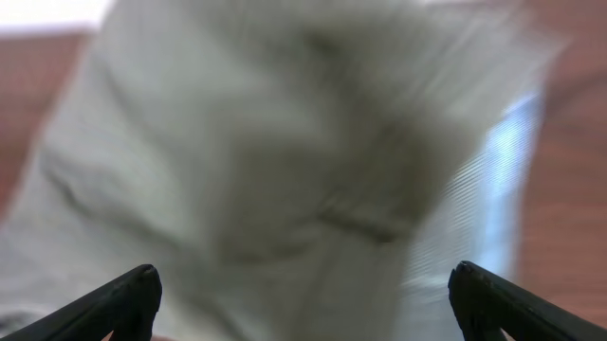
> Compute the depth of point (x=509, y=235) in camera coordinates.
Point (x=509, y=235) sits about 0.184 metres away.
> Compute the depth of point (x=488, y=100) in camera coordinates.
Point (x=488, y=100) sits about 0.201 metres away.
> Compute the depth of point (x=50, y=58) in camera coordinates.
Point (x=50, y=58) sits about 0.286 metres away.
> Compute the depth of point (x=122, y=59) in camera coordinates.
Point (x=122, y=59) sits about 0.191 metres away.
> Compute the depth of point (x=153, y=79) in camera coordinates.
Point (x=153, y=79) sits about 0.191 metres away.
